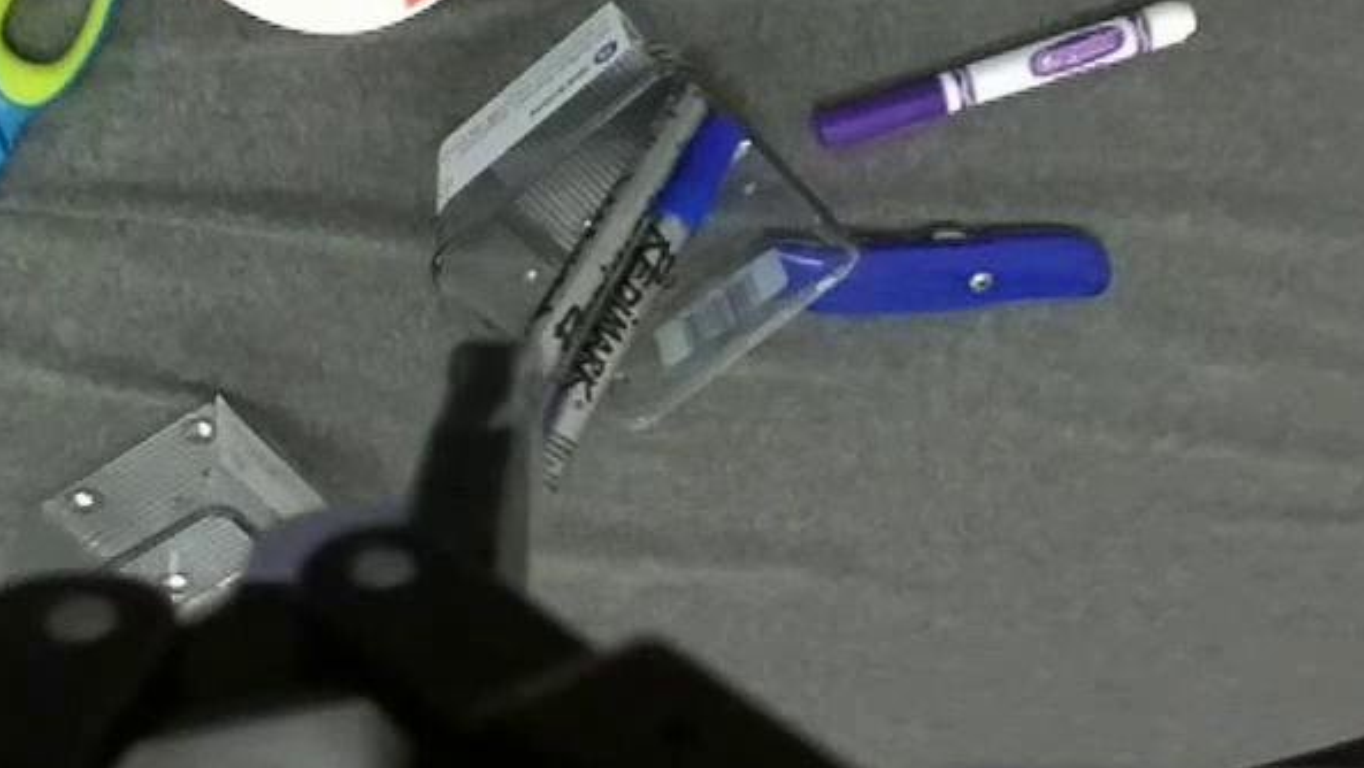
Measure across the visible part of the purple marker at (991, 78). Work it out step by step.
Actual span ≈ 14.3 cm
Edge pixels: (815, 134), (1195, 15)
Span in the image = √((1195 - 815)² + (134 - 15)²) = 398 px
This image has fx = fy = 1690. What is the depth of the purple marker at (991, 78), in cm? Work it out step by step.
Distance from the camera = focal length · actual span / span in the image = 1690 · 14.3 / 398 = 60.7 cm
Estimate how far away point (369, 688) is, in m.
0.11
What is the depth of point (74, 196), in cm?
54.6
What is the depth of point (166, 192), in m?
0.55
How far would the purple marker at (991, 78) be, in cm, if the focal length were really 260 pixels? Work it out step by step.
Distance from the camera = focal length · actual span / span in the image = 260 · 14.3 / 398 = 9.3 cm
